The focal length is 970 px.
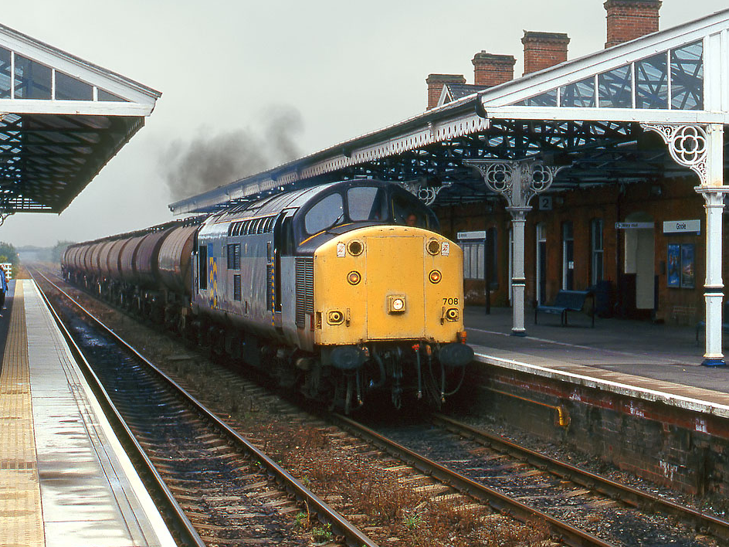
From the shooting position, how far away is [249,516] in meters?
8.35

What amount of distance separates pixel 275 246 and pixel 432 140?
152 inches

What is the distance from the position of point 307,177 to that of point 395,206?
9492 millimetres

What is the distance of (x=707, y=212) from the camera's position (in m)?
13.7

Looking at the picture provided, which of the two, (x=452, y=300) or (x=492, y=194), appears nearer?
(x=452, y=300)

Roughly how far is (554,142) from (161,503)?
11070 mm

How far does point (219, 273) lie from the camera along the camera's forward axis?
17.2 m

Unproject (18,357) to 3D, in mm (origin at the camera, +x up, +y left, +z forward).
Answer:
(-1519, 6274, 17450)

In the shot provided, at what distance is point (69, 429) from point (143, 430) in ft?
7.90

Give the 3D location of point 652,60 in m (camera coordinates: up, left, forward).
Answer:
(3.00, -4.05, 13.87)

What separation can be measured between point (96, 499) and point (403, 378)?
6.18 meters

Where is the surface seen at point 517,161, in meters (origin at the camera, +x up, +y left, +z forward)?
(2.05, -2.82, 18.04)

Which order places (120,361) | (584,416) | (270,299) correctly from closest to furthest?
(584,416), (270,299), (120,361)

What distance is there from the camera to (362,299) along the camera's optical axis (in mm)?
12008

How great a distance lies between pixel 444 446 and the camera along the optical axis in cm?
1156

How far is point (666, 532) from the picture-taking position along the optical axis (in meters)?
7.96

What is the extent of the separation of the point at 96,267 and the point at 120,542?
133 ft

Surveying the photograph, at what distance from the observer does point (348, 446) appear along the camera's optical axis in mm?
11392

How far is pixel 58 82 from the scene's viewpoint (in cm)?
1393

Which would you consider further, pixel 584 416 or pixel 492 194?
pixel 492 194

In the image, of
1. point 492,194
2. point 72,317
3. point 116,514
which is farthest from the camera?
point 72,317

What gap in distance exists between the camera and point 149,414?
13908mm

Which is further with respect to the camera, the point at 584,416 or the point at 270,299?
the point at 270,299
